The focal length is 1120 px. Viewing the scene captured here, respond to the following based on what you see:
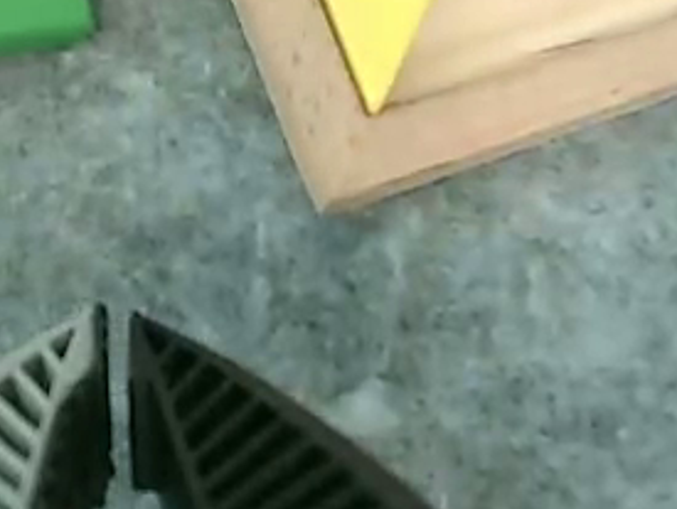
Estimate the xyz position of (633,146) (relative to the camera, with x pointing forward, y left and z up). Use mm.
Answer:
(165, -42, 16)

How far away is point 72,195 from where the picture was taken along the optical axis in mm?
148

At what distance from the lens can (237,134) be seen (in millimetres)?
153

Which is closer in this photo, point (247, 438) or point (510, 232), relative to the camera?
point (247, 438)

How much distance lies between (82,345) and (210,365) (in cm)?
1.4

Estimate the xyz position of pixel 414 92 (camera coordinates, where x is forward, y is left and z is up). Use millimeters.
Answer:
(157, -11, 23)

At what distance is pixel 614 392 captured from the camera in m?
0.16

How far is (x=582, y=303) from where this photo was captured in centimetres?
16.1

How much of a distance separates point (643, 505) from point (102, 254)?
0.08m

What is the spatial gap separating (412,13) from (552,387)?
5.5cm

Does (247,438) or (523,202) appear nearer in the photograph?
(247,438)

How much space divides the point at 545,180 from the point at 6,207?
2.95 inches

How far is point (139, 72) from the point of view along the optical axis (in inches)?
5.96

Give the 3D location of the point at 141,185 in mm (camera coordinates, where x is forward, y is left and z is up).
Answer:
(150, 27, 9)

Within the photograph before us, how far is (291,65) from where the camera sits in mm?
151

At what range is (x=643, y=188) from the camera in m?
0.17

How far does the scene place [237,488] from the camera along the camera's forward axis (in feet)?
0.34

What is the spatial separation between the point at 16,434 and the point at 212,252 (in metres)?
0.06

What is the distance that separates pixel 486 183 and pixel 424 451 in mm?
38

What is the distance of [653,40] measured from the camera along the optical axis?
16.5 centimetres
